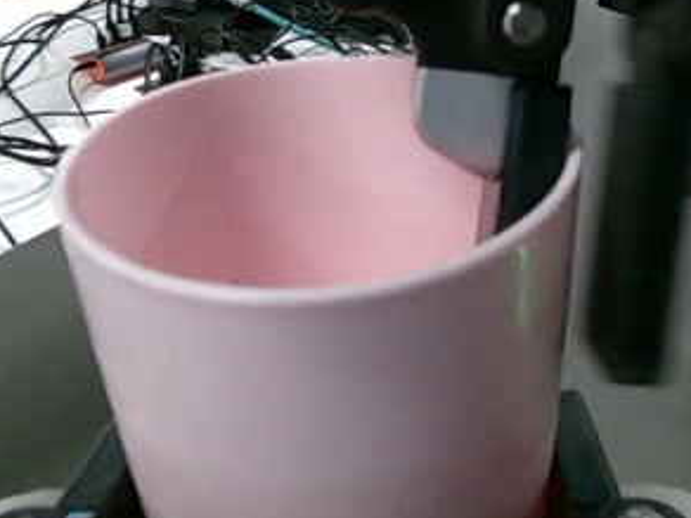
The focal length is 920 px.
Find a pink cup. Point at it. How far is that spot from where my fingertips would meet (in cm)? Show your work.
Where the fingertips would meet: at (359, 474), depth ≈ 16.4 cm
Pink cup: at (327, 367), depth ≈ 9.2 cm
Ahead = object depth − fingertip depth = 9.2 − 16.4 = -7.2 cm
Right of the fingertips ≈ 0.1 cm
Down from the fingertips ≈ -3.8 cm
Straight-line distance = √(ahead² + right² + down²) = √((-7.2)² + 0.1² + (-3.8)²) = 8.1 cm
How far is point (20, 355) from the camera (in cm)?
64.1
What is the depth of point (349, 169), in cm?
15.3
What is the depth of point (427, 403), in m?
0.10
